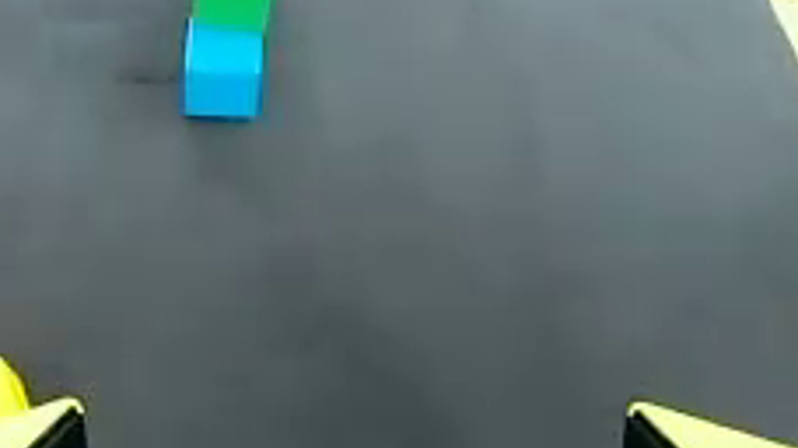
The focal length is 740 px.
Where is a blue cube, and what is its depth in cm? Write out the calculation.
Pixel: (222, 57)
Edge pixels: (222, 29), (222, 117)
Span in pixels = 117 - 29 = 88 px
Real span ≈ 3.6 cm
Depth = focal length * real span / span in pixels = 740 * 3.6 / 88 = 30.3 cm
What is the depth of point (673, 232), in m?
0.315
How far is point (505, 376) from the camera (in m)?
0.265
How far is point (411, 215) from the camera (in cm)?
29.9
